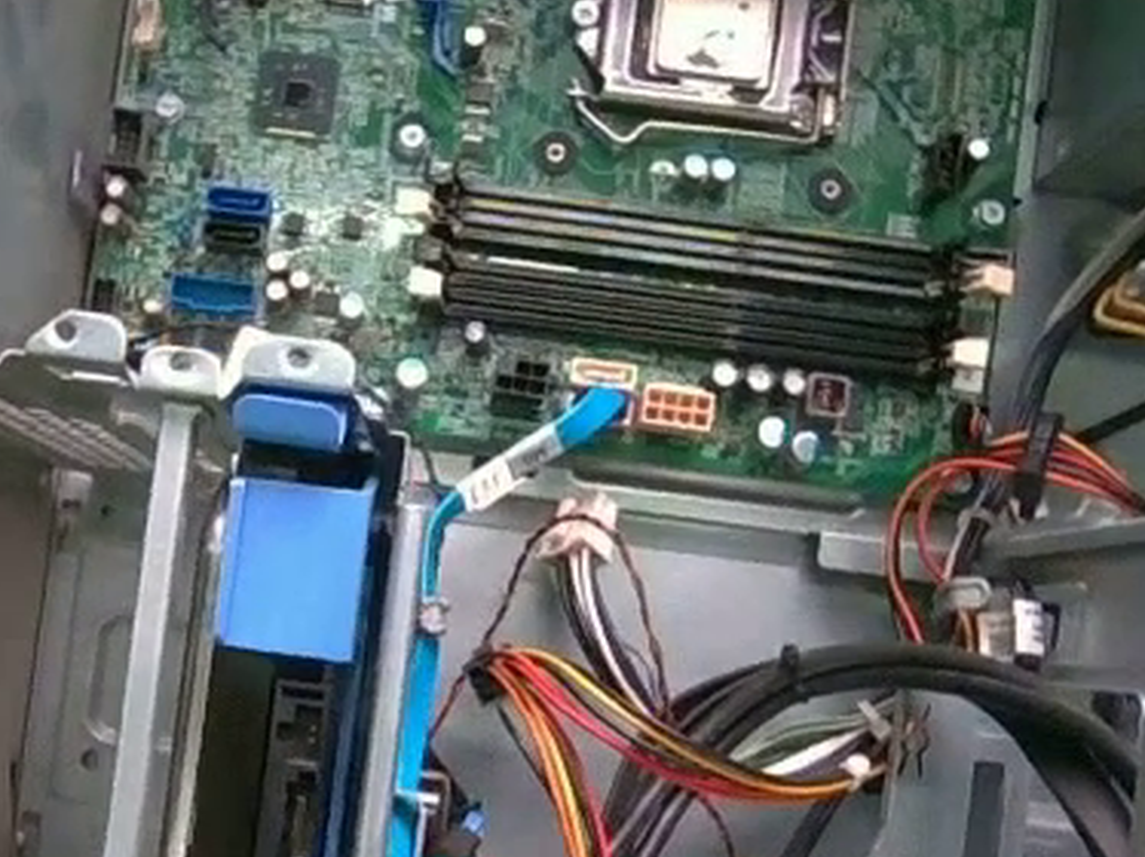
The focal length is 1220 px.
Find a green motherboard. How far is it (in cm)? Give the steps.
Position in the image: (528, 130)
Opposite edges: (121, 100), (1014, 182)
Span in the image = sqrt((1014 - 121)^2 + (182 - 100)^2) = 897 px
True span ≈ 25.0 cm
Distance from the camera = focal length * true span / span in the image = 1220 * 25.0 / 897 = 34.0 cm
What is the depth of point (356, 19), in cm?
33.6
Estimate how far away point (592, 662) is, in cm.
31.7
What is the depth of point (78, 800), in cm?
34.7
